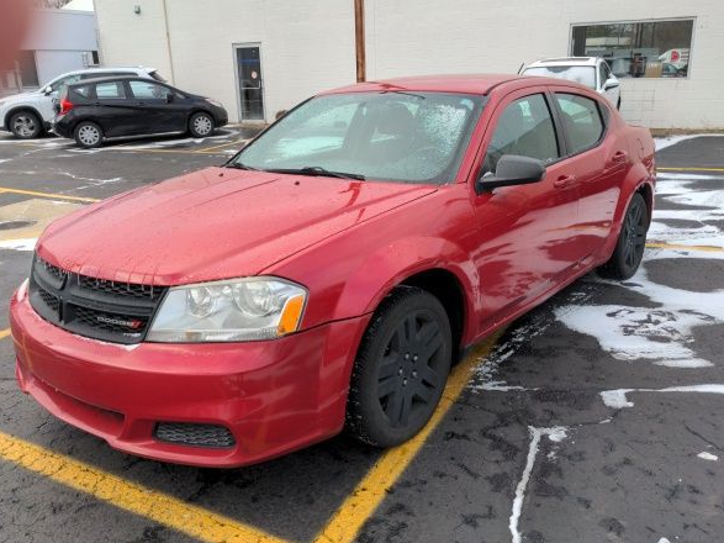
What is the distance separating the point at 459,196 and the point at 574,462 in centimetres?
131

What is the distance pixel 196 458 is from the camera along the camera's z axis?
2488 millimetres

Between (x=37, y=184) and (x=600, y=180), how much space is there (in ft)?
29.3

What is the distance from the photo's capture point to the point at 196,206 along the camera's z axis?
323 centimetres

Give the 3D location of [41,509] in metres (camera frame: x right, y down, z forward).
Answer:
(-1.27, 0.94, 2.70)

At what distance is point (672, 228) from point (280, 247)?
5319mm

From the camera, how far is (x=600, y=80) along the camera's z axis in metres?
12.9

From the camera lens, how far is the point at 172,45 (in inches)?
806

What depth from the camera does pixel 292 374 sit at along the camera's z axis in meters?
2.49

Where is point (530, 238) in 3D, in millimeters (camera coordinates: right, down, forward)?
(926, -179, 3725)

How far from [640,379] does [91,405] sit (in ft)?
8.85

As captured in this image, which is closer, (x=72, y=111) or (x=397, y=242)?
(x=397, y=242)

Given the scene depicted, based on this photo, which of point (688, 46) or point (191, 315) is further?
point (688, 46)

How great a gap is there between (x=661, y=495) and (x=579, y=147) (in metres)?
2.41

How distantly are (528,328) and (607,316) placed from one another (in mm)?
580

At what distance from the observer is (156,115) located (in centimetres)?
1539

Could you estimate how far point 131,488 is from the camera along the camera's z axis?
9.26 ft

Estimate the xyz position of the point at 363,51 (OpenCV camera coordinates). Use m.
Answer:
(0.03, -4.90, 15.19)

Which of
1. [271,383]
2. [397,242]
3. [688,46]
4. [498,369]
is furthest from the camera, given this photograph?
[688,46]

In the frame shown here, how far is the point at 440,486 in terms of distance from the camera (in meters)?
2.76

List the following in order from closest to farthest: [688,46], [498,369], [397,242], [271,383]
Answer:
1. [271,383]
2. [397,242]
3. [498,369]
4. [688,46]

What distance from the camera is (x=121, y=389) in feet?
8.19
